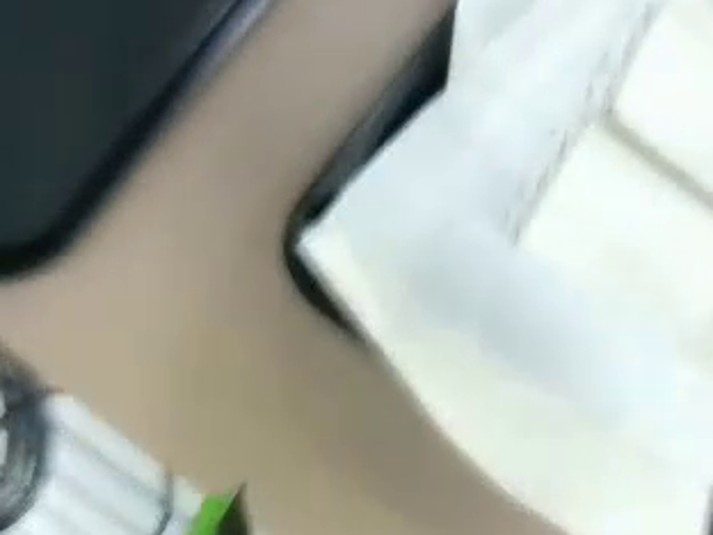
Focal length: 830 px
The camera depth at the surface at 106,467 is 53 cm.
Looking at the surface at 437,184 and the surface at 332,433, what sits nearer the lens is the surface at 437,184.
The z-distance from the camera to the surface at 650,488 is 34 cm.
The camera depth at the surface at 241,291 is 34 cm.
The picture puts the surface at 599,280 at a depth of 30 cm.
From the viewpoint of this photo, the surface at 661,462 is 34 cm away.
